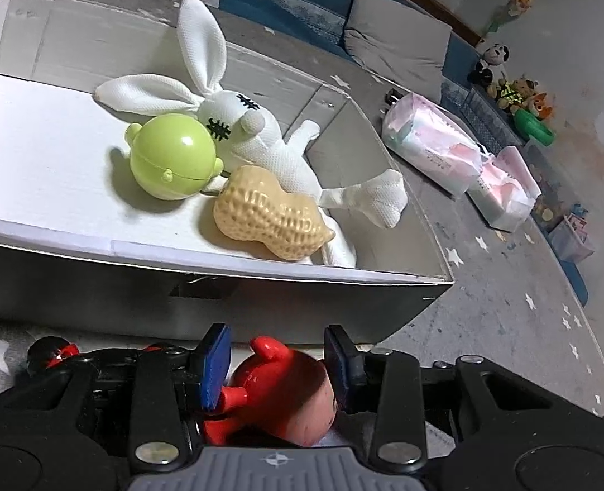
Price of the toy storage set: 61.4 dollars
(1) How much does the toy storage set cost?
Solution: The toy storage set costs 61.4 dollars.
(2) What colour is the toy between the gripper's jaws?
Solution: The toy between the gripper's jaws is red.
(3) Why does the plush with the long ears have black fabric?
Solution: The long-eared plush is actually white, with black stitching on its face.
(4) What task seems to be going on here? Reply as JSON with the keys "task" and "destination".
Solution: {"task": "picking up a toy, probably to put it away", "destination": "probably the open box"}
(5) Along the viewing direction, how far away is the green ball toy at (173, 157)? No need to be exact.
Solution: 21 cm.
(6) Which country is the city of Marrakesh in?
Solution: Marrakesh is in Morocco.
